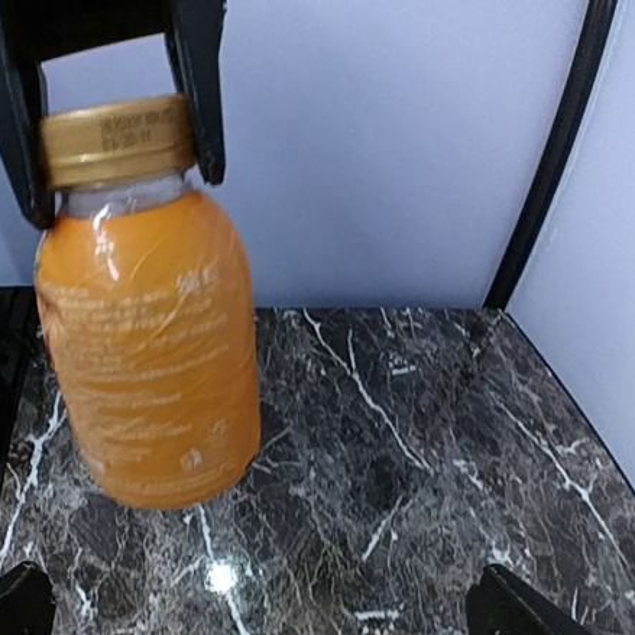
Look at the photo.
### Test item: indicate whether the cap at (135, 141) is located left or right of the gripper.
left

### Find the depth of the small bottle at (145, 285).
10.9 cm

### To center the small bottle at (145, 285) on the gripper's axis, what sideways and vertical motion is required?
left 2.7 cm, up 5.3 cm

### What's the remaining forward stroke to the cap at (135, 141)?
4.8 cm

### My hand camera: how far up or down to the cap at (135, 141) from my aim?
up 8.5 cm

